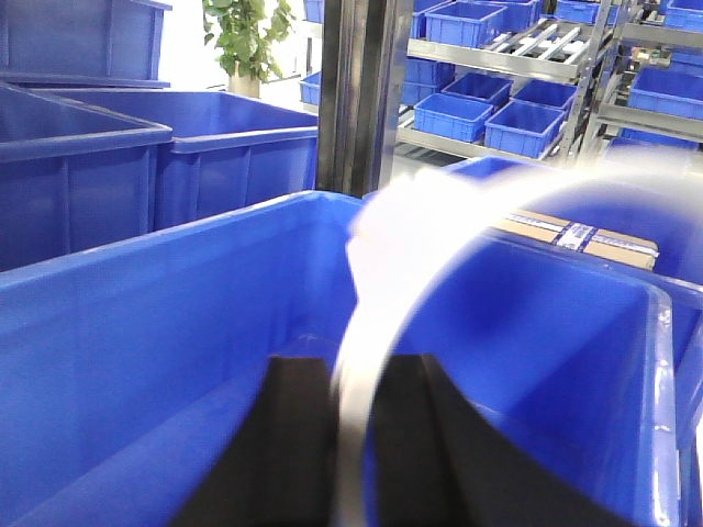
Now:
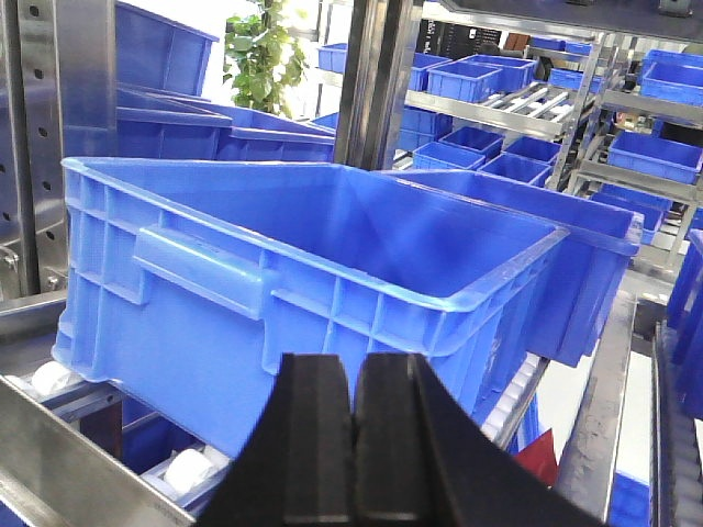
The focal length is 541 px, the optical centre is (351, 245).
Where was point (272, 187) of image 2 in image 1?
[217, 254]
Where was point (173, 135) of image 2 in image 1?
[84, 166]
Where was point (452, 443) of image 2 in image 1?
on the gripper
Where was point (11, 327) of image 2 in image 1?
out of view
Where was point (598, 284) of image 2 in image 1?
[702, 361]
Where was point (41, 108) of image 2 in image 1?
out of view
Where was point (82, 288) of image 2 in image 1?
out of view
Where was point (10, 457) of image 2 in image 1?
out of view
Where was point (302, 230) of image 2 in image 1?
[273, 292]
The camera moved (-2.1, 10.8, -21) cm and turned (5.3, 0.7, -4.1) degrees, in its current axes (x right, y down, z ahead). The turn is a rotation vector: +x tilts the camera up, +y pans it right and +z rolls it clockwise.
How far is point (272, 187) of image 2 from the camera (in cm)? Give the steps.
Match in image 1: (217, 254)
Lens distortion: small
Corrected for the turn = (217, 254) rotated by (-5.3, -0.7, 4.1) degrees = (207, 294)
Disparity in y = 294 - 187 = 107 px
Pixels from centre = 294 - 245 = 49 px
Depth = (focal length * move down - pixels from centre * move ahead) / disparity = (541 * 10.8 - 49 * (-21)) / 107 = (5842.8 - (-1029)) / 107 = 6871.8 / 107 = 64.2 cm
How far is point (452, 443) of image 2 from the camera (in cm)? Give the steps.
Match in image 1: it moves with the camera, so can't triangulate
Estimated depth ~ 8.3 cm
